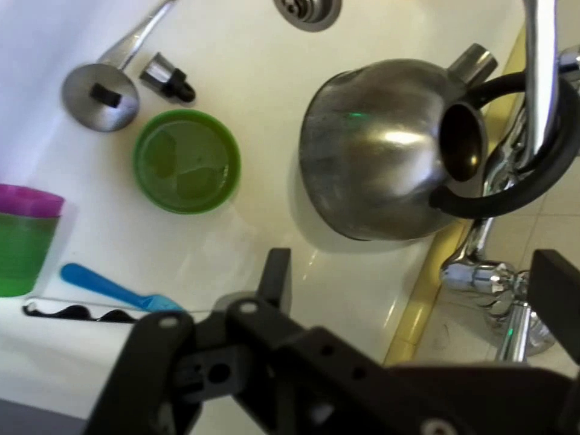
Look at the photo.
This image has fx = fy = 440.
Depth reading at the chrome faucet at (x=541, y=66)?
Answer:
30.0 cm
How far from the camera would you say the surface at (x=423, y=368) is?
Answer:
9.5 cm
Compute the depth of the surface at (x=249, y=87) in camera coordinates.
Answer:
59.3 cm
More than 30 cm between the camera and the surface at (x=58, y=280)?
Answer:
Yes
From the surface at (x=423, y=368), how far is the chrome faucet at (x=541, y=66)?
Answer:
28.9 cm
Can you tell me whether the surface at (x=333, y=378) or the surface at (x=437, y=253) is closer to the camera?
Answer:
The surface at (x=333, y=378)
